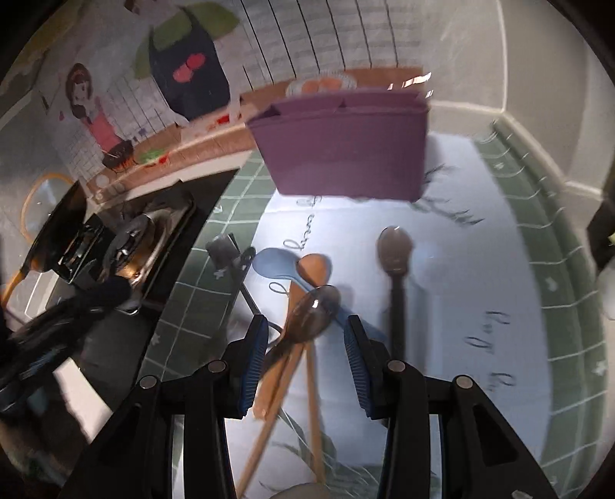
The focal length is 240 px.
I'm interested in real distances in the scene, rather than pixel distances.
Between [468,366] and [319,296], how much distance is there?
132 millimetres

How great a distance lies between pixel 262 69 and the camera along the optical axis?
288mm

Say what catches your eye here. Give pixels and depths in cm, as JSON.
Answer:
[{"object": "translucent grey spoon", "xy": [311, 315], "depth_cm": 18.4}, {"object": "wooden spoon", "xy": [313, 269], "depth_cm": 20.8}, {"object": "dark-handled spoon", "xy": [396, 253], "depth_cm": 19.3}, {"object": "blue spoon", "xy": [275, 263], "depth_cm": 23.0}]

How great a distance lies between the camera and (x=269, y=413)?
0.148 meters

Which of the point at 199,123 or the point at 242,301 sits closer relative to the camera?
the point at 242,301

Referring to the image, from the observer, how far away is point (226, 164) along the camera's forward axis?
1.335 ft

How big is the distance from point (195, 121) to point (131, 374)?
464 millimetres

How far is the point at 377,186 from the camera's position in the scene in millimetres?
233

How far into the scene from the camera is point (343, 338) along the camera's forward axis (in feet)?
0.563

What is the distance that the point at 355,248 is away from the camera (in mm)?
217

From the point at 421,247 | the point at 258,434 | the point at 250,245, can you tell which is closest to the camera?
the point at 258,434

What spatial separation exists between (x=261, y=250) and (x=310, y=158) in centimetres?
10.9

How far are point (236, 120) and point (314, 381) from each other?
0.442m

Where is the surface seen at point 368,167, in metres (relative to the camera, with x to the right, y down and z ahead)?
(0.061, -0.093, 0.216)

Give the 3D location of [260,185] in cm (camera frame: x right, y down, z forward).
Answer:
(-6.5, -10.7, 32.2)

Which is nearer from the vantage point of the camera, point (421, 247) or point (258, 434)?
point (258, 434)

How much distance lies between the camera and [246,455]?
5.12 inches

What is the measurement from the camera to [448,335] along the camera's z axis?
0.148 m
